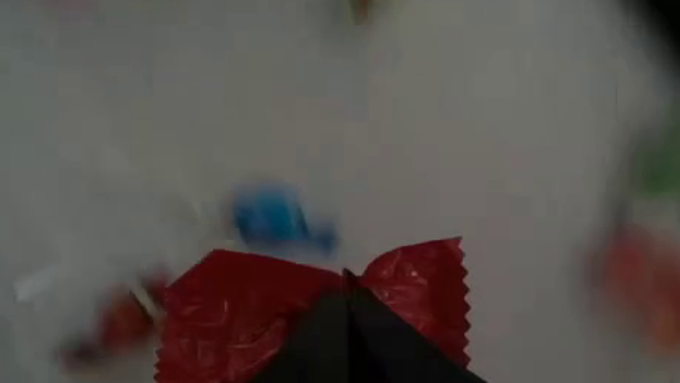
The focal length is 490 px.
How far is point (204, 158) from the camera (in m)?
0.17
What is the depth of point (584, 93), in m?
0.20
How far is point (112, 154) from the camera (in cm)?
16.4
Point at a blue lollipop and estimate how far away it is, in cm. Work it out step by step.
Pixel: (273, 218)
Endpoints: (283, 249), (285, 187)
Size in the image = sqrt((285 - 283)^2 + (249 - 187)^2) = 62 px
Actual size: about 2.2 cm
Depth = focal length * actual size / size in the image = 490 * 2.2 / 62 = 17.4 cm
